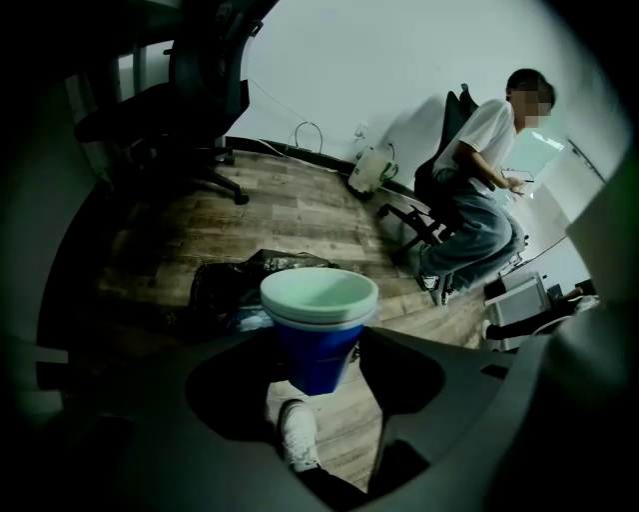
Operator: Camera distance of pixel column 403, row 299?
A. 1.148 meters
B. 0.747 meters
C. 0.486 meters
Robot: B.
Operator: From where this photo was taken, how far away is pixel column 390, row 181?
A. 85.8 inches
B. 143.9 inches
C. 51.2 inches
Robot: C.
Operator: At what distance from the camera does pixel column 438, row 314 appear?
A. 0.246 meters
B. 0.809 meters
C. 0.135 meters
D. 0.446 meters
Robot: B.
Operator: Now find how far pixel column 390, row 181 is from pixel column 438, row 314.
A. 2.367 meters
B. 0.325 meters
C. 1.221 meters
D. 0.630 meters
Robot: C.
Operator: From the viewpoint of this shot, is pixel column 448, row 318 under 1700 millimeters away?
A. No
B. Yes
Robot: B.
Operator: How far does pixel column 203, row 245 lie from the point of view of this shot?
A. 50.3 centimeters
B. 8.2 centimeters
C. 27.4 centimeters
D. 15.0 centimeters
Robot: A.
